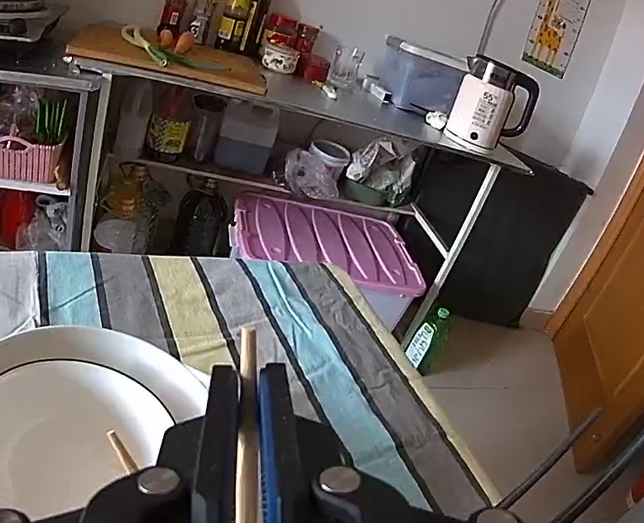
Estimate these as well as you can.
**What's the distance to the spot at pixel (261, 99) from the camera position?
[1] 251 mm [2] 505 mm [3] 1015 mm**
[3] 1015 mm

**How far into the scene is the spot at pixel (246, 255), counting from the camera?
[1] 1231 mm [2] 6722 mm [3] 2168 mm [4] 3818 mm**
[1] 1231 mm

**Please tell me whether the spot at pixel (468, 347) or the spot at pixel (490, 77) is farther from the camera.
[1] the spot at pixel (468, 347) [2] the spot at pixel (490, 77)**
[1] the spot at pixel (468, 347)

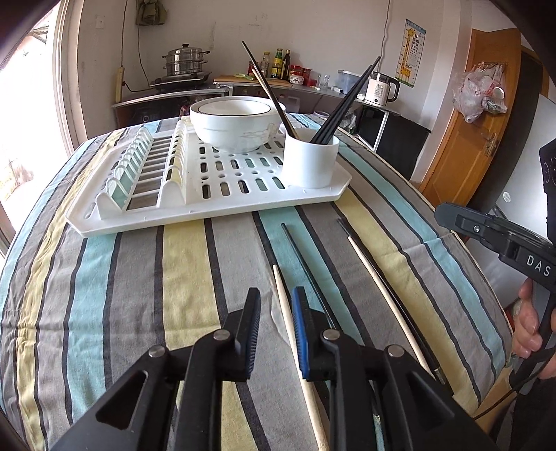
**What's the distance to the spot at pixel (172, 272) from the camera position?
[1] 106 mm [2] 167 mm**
[2] 167 mm

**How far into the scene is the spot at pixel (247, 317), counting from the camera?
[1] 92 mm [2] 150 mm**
[1] 92 mm

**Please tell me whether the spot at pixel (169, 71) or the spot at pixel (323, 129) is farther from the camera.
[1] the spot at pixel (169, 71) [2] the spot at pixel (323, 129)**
[1] the spot at pixel (169, 71)

